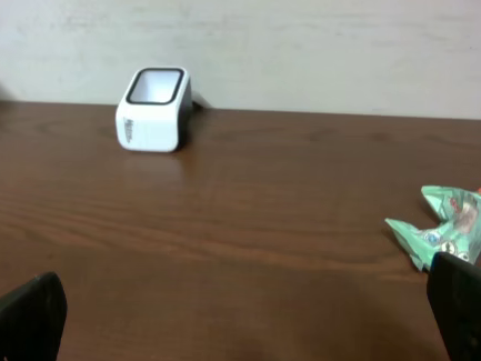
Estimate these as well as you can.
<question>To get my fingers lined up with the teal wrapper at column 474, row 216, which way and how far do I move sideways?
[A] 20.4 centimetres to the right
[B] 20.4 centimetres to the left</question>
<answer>[A] 20.4 centimetres to the right</answer>
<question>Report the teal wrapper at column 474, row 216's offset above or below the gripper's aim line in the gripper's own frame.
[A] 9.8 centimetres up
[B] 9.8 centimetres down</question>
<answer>[B] 9.8 centimetres down</answer>
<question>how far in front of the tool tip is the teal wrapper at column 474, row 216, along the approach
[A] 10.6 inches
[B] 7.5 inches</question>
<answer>[B] 7.5 inches</answer>
